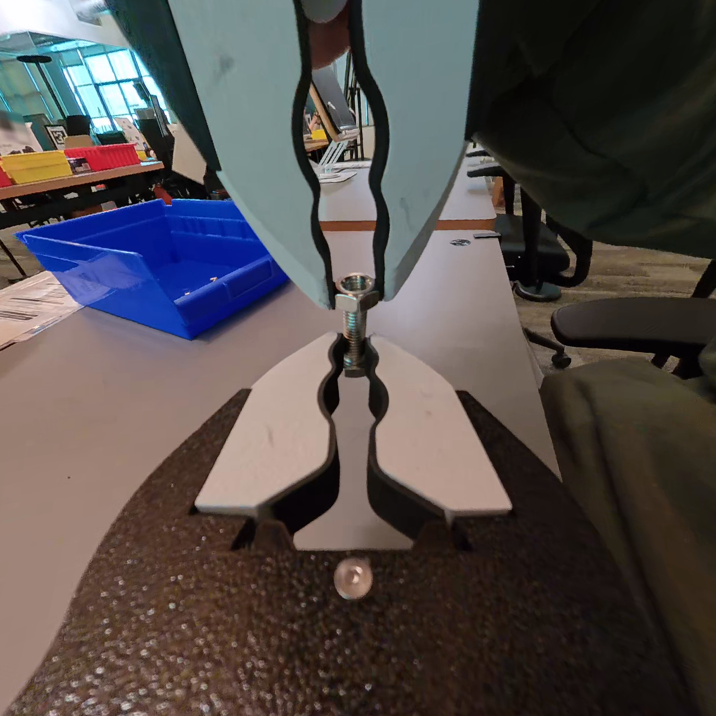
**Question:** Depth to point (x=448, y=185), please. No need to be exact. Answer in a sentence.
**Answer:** The camera is separated from point (x=448, y=185) by 9 centimetres.

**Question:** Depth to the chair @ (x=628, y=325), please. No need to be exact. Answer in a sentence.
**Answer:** The camera is separated from the chair @ (x=628, y=325) by 33 centimetres.

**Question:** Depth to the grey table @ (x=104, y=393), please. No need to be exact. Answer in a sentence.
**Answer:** The camera is separated from the grey table @ (x=104, y=393) by 29 centimetres.

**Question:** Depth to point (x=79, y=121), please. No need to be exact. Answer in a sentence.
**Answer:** The camera is separated from point (x=79, y=121) by 365 centimetres.

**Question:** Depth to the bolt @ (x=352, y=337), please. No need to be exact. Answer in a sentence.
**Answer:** The camera is separated from the bolt @ (x=352, y=337) by 13 centimetres.

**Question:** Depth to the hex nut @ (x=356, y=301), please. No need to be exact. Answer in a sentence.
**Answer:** The camera is separated from the hex nut @ (x=356, y=301) by 12 centimetres.

